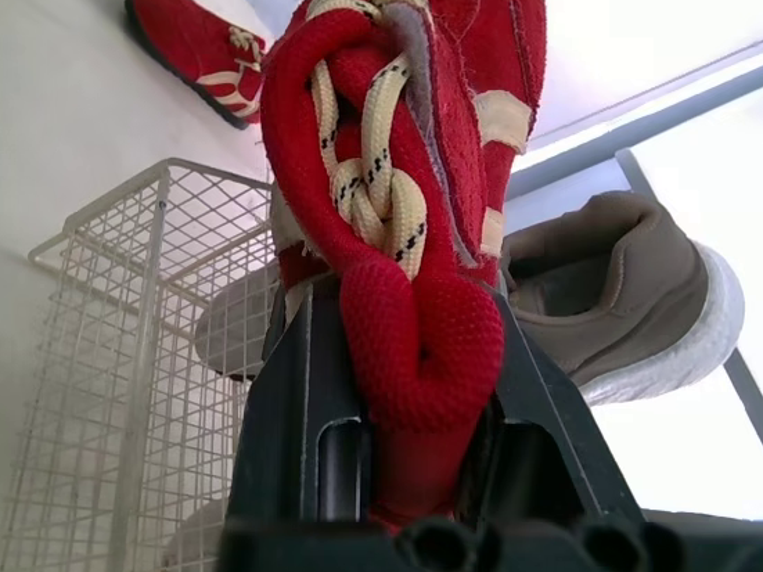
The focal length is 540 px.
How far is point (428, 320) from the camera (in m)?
0.06
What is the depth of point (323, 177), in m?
0.08
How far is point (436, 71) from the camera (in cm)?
7.6
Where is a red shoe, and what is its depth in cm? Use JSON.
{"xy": [207, 50], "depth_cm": 45.4}
